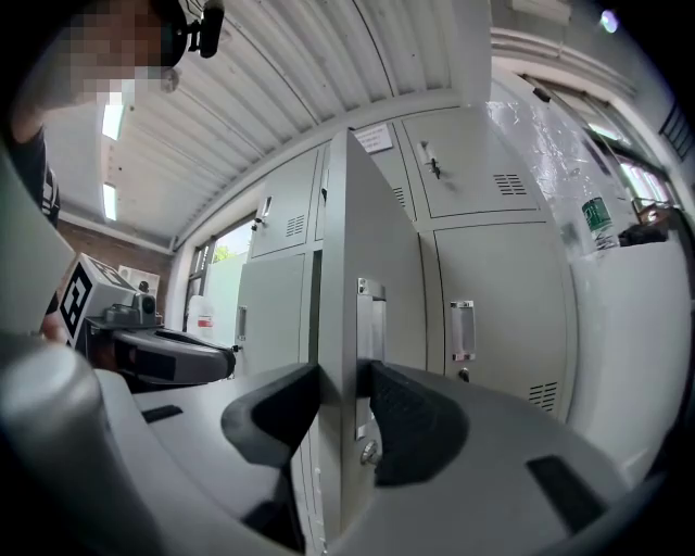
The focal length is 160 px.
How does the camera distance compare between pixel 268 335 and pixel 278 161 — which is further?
pixel 278 161

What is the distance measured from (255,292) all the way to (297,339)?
0.212m

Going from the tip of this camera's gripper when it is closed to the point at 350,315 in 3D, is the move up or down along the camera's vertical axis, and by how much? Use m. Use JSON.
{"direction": "up", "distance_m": 0.033}

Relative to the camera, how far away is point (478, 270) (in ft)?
0.832

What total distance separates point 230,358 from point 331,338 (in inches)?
3.69

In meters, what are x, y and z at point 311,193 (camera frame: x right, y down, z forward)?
(-0.114, -0.280, 0.487)

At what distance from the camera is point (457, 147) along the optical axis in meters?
0.311

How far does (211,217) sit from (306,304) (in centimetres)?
281.9

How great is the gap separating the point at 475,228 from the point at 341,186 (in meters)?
0.308

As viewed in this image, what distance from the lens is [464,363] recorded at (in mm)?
231

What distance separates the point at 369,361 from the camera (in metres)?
0.099

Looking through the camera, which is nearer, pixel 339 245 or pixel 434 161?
pixel 339 245

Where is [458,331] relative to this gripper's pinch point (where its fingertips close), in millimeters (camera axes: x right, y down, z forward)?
(204, 37, 142)

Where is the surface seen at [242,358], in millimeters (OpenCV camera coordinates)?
(-322, 243, 432)

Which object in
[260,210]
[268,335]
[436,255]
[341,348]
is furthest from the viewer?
[260,210]

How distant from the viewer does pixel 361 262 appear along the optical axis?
0.108 m

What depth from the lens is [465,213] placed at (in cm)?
28.3

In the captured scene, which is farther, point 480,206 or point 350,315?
point 480,206

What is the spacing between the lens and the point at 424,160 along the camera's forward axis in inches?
13.58

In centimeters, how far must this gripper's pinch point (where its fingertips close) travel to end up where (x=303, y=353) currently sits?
30.6

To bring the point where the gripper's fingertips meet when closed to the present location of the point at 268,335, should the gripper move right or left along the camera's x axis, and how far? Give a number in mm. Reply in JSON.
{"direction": "left", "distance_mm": 209}

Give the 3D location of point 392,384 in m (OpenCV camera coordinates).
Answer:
(0.022, 0.051, 0.070)

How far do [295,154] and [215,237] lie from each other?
7.428 ft

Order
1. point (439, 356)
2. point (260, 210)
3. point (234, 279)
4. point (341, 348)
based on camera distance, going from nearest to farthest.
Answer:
1. point (341, 348)
2. point (439, 356)
3. point (260, 210)
4. point (234, 279)

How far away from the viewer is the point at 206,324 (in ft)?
3.836

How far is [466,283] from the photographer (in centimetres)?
25.9

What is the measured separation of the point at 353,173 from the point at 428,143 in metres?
0.438
